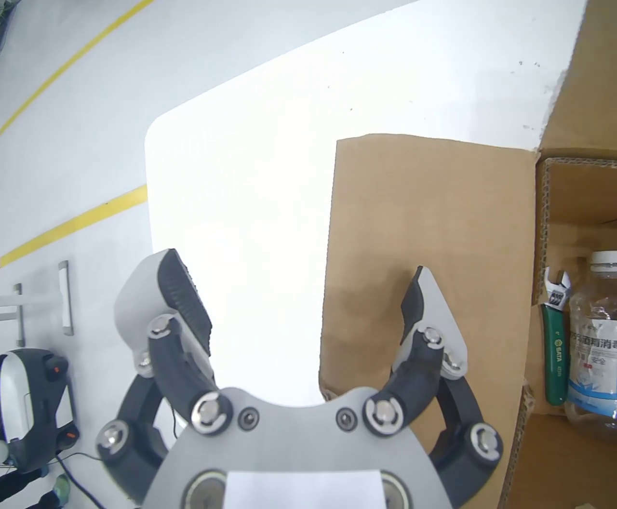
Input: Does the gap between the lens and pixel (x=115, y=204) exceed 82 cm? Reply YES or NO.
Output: YES
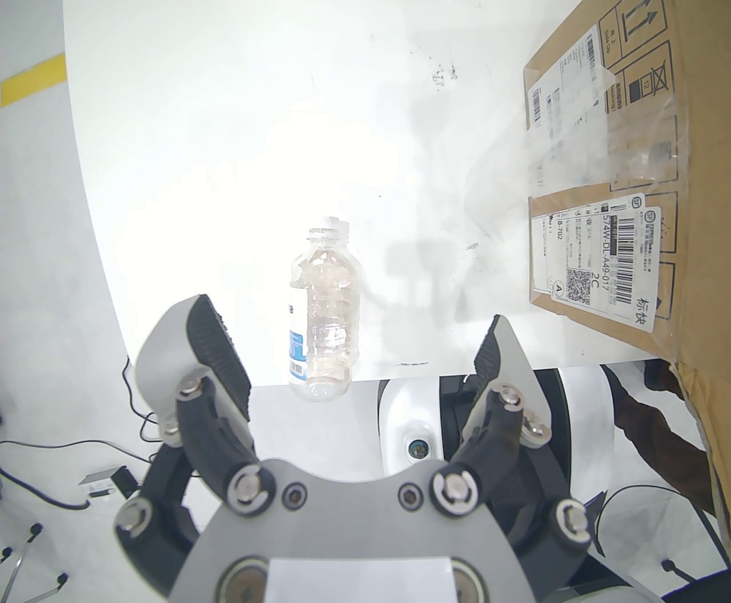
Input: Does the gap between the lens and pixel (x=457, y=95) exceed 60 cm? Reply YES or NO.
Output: NO
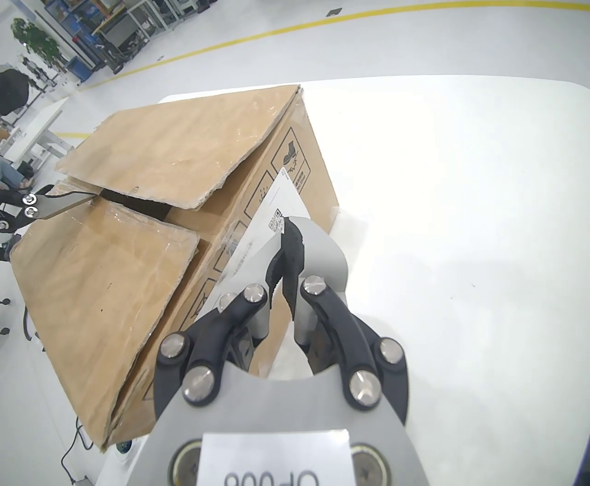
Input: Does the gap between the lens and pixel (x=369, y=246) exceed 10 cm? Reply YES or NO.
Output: YES
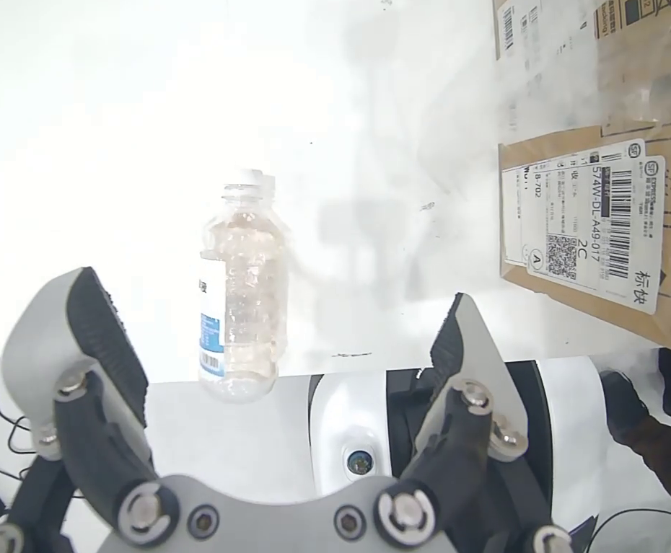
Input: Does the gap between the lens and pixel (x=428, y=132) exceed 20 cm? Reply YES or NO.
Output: YES
